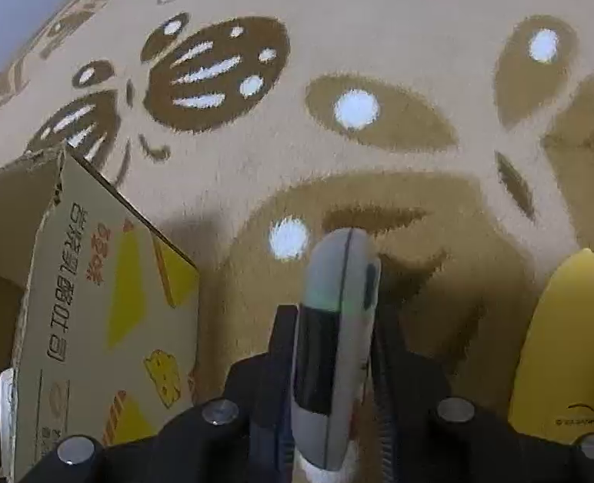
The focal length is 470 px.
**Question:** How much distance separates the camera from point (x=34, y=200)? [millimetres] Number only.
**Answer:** 181

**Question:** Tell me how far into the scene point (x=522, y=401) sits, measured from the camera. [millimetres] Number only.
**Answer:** 162

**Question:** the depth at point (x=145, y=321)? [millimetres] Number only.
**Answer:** 185

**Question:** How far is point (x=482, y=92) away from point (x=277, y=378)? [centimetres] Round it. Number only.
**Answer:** 21

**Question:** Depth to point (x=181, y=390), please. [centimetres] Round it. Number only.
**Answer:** 20

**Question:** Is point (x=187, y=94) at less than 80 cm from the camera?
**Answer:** yes

